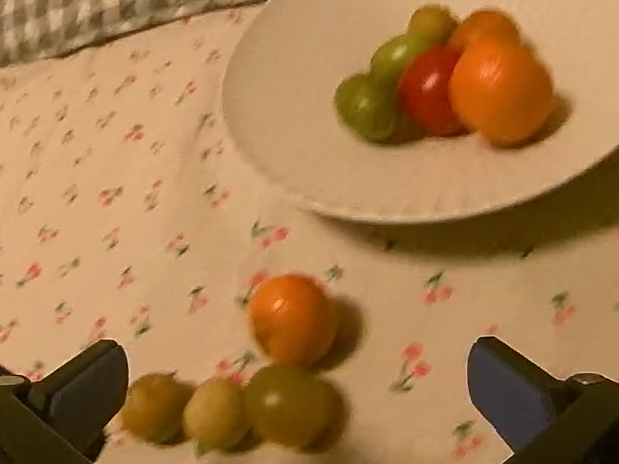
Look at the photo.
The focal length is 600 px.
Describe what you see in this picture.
Small round fruits or vegetables in orange, red, green and yellowish colours are spread between a pale dish and a cloth with a small red and green print. A green and white checked fabric shows at the top left. Two dark gripper fingers reach in from the lower corners.
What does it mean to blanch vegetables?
Boil briefly, then cool in ice water
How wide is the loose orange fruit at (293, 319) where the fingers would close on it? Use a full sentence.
The loose orange fruit at (293, 319) measures 35 mm across.
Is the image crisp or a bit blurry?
The image is a bit blurry, with soft edges and little fine detail.
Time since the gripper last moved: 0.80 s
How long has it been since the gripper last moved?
It has been 0.80 s since the gripper last moved.
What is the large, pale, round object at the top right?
It is a plate or shallow dish.
